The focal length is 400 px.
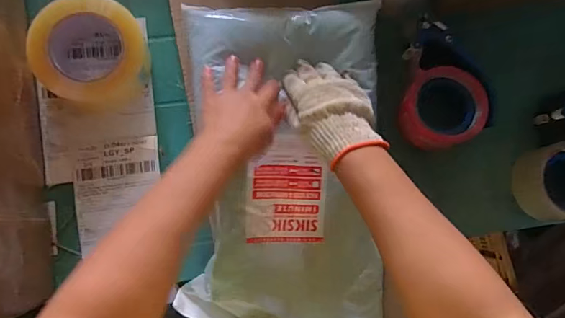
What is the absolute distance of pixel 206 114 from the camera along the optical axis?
408mm

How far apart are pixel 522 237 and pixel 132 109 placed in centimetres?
103.0

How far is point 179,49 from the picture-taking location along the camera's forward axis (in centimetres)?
51.1

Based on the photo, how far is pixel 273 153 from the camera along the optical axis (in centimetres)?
46.8

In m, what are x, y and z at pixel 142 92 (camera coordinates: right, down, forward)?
(-0.175, -0.083, 0.504)

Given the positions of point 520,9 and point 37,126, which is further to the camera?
point 520,9

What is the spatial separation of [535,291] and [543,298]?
0.079ft

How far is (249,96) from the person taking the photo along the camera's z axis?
430 millimetres

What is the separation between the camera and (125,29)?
466 mm

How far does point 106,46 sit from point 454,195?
1.640 feet

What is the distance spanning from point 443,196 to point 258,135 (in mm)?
310

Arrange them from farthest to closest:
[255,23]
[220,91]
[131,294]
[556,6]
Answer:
[556,6], [255,23], [220,91], [131,294]

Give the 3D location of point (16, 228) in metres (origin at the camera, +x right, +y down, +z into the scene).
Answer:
(-0.263, 0.068, 0.394)

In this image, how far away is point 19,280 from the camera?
1.299ft

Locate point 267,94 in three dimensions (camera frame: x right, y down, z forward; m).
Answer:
(-0.017, -0.071, 0.447)

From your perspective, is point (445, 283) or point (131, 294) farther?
point (445, 283)

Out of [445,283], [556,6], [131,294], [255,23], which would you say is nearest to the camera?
[131,294]

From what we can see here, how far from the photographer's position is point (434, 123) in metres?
0.52

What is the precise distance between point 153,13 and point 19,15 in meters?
0.15

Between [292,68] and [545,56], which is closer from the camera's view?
[292,68]

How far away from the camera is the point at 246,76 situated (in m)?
0.46

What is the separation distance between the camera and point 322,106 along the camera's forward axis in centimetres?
40.5

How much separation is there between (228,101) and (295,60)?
11.6 centimetres
